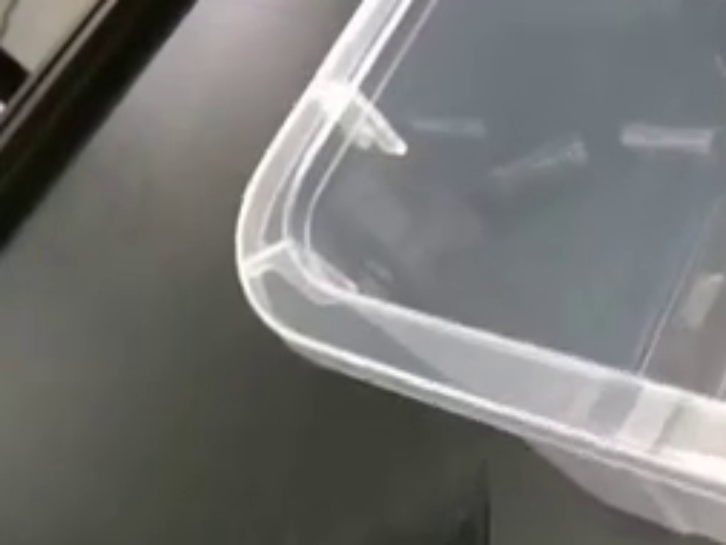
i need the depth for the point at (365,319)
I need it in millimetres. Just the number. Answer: 180
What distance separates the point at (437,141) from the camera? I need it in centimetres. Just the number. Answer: 22.4
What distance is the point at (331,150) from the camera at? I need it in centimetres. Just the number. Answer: 20.3
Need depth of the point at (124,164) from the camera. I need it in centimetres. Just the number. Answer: 49.8
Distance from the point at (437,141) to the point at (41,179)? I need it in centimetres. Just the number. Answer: 34.1
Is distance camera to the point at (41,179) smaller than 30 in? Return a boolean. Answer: true
